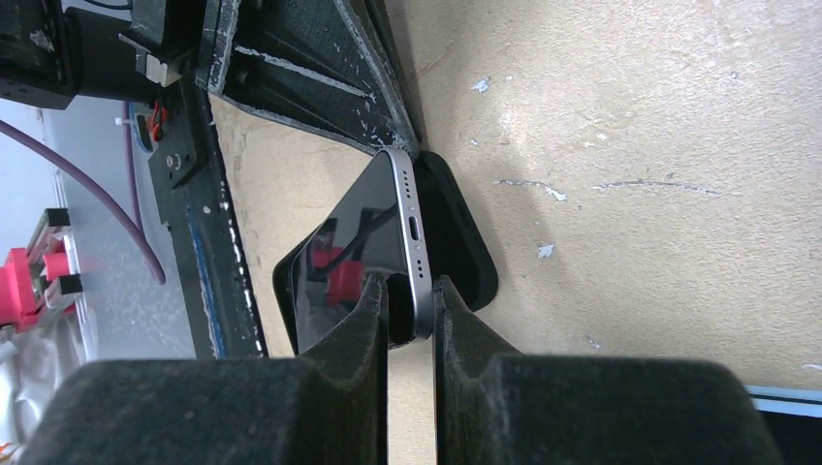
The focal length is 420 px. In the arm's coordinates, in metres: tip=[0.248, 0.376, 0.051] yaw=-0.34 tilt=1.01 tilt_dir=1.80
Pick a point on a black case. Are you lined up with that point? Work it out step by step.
Black case: pixel (456, 242)
Going straight down, the gripper lands at: (463, 270)
Gap right in the image ≈ -0.004 m
Gap up in the image ≈ 0.011 m
Image right, in the arm's axes = (cos(yaw), sin(yaw)) = (cos(-0.34), sin(-0.34)) = (0.943, -0.333)
Image up, in the arm's axes = (-sin(yaw), cos(yaw)) = (0.333, 0.943)
Move = gap right × image right + gap up × image up = -0.004 × (0.943, -0.333) + 0.011 × (0.333, 0.943) = (0.000, 0.012) m
Target = tip + move = (0.248, 0.376) + (0.000, 0.012) = (0.248, 0.388) m
Length of the move = √(0.000² + 0.012²) = 0.012 m
Lined up (within 0.02 m)? 0.012 < 0.02, so yes
